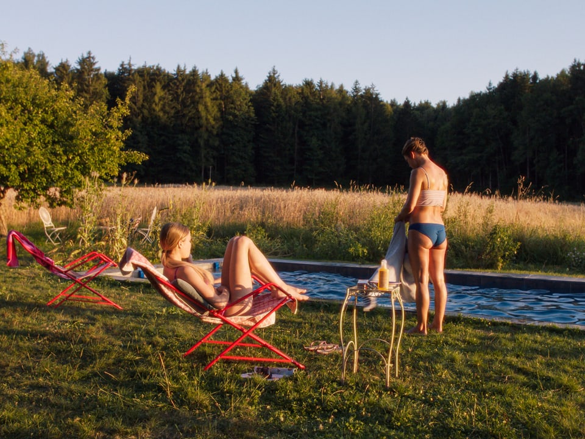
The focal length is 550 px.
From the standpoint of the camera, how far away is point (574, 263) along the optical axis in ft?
29.4

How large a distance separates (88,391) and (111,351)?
81 centimetres

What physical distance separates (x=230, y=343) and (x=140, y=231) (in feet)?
20.6

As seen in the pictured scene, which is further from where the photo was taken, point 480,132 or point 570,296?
point 480,132

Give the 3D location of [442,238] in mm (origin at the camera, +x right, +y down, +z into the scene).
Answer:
(1283, 164, 4680)

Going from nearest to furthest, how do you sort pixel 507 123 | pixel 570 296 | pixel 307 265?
1. pixel 570 296
2. pixel 307 265
3. pixel 507 123

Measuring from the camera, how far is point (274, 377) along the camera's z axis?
346 centimetres

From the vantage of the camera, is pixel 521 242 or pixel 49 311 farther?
pixel 521 242

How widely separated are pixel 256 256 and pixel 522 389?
2.01m

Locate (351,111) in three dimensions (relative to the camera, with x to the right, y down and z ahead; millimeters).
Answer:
(5625, -10183, 51875)

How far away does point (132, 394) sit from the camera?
124 inches

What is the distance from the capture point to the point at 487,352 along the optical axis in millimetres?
4027

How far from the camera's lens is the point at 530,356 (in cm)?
393

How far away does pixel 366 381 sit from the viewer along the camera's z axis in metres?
3.36

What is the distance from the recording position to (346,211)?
457 inches

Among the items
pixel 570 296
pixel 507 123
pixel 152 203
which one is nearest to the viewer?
pixel 570 296

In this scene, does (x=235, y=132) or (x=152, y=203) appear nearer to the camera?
(x=152, y=203)

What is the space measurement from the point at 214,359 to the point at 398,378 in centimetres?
122

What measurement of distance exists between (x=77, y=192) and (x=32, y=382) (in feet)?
31.7

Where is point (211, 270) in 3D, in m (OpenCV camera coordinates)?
(-1.28, 0.80, 8.65)

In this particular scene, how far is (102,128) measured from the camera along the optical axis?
1201 cm

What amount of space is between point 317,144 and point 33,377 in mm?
46365

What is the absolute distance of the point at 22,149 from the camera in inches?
426
